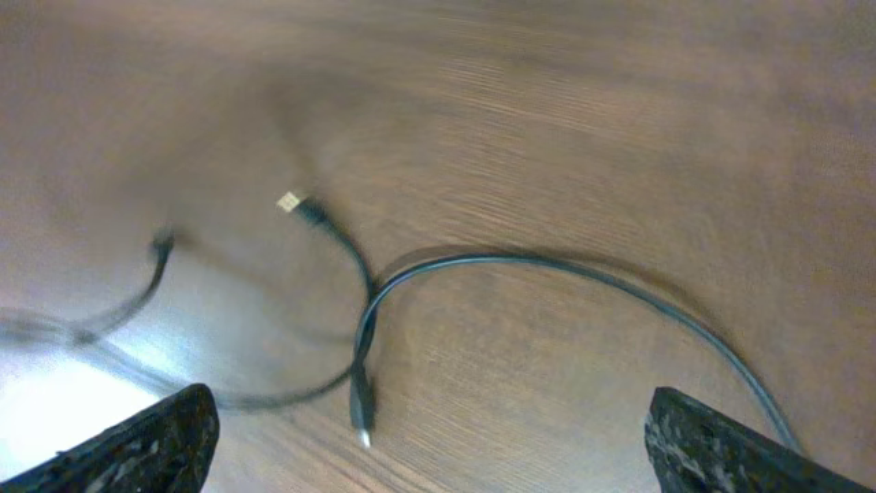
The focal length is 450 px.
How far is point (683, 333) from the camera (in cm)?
26.1
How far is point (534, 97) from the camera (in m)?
0.307
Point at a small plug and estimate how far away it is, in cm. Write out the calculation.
Location: (360, 385)
Opposite edges: (362, 364), (362, 444)
Apparent size = 444 - 364 = 80 px
Actual size ≈ 5.3 cm
Distance = focal length · actual size / apparent size = 450 · 5.3 / 80 = 29.8 cm
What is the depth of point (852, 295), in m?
0.243
